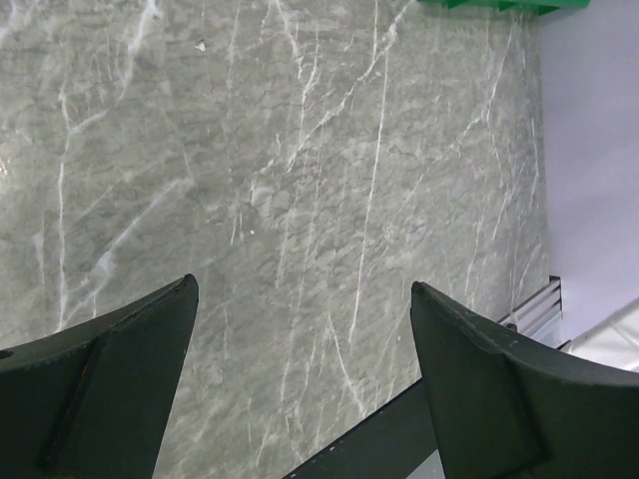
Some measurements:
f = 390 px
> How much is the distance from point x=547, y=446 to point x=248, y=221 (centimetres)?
30.9 centimetres
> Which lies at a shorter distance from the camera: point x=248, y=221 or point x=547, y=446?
point x=547, y=446
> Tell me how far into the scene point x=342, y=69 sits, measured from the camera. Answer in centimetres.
40.1 centimetres
